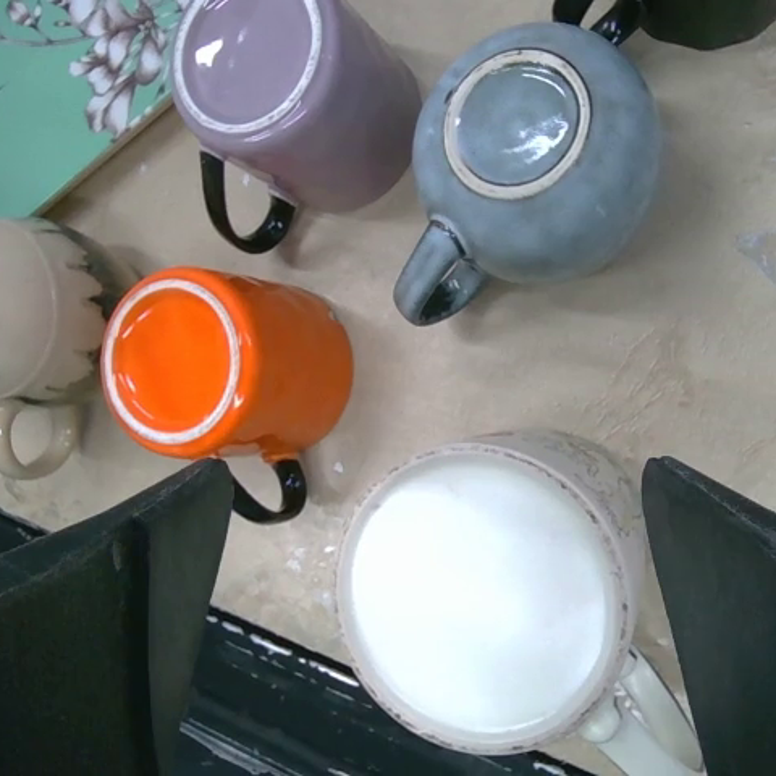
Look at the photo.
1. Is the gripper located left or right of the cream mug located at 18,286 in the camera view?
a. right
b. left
a
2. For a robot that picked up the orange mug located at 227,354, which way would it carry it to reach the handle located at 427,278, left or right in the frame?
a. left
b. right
b
